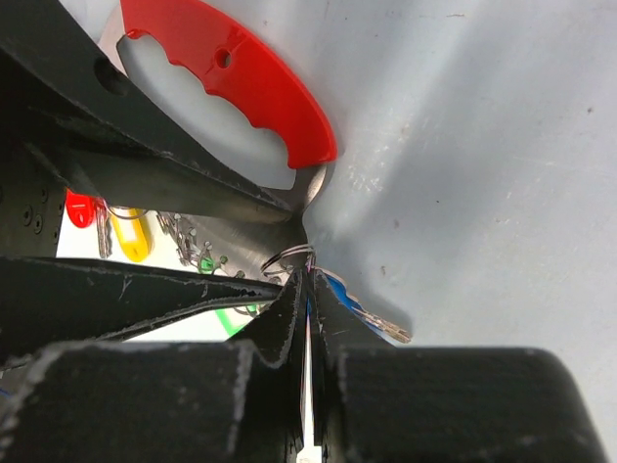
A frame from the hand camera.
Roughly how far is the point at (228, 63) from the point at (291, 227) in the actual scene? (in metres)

0.072

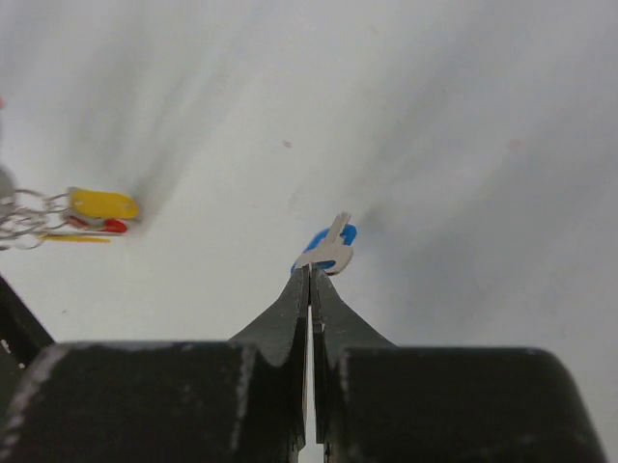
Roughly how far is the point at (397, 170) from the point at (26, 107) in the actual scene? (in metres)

0.327

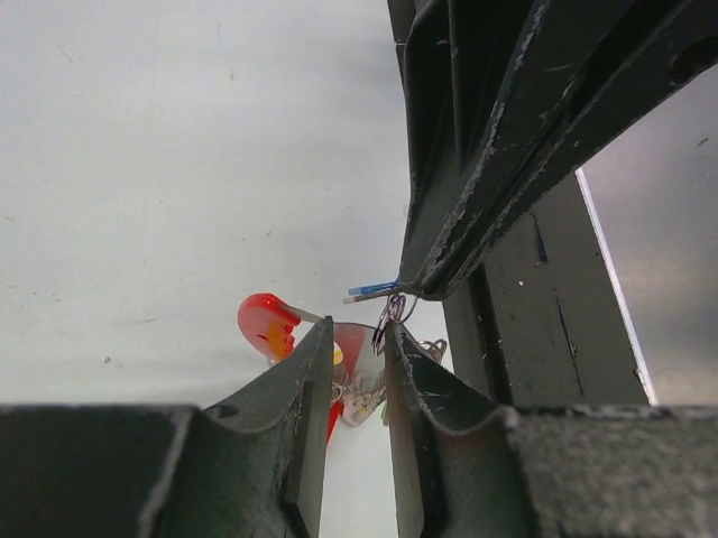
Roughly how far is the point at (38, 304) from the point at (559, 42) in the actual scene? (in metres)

0.352

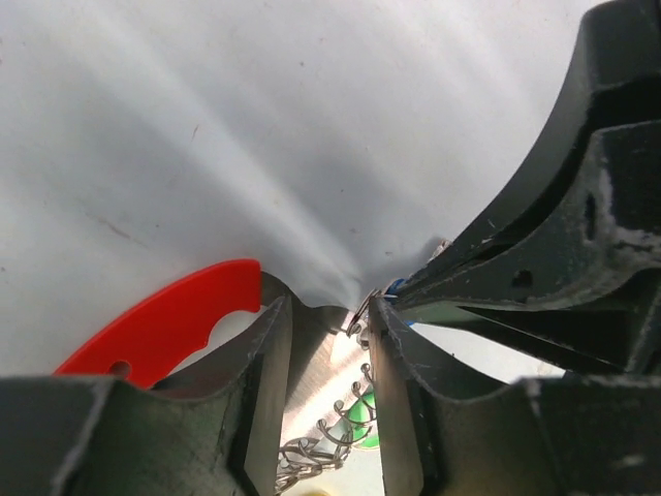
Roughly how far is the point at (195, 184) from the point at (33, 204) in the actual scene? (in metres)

0.051

